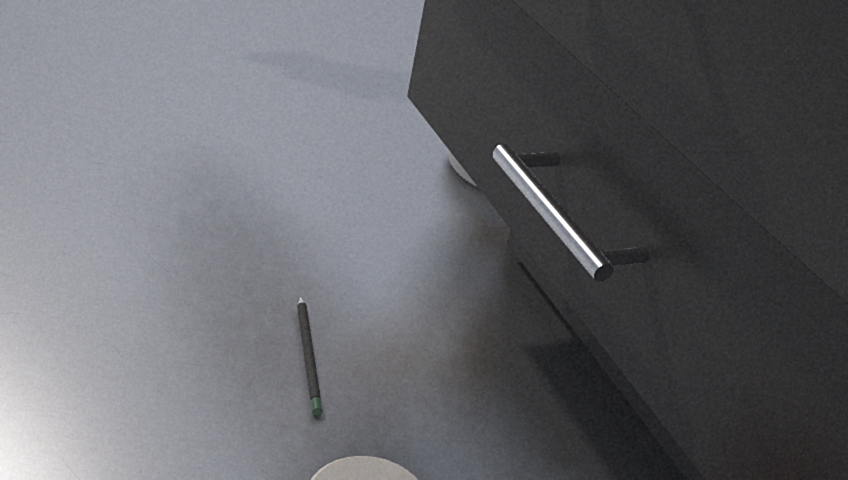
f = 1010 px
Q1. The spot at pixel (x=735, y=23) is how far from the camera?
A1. 14.9 in

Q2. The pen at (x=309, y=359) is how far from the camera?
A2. 28.3 in

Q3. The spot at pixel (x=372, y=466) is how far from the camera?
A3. 19.0 in

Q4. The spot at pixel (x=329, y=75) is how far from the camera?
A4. 44.2 in

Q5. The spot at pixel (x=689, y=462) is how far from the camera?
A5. 26.5 in

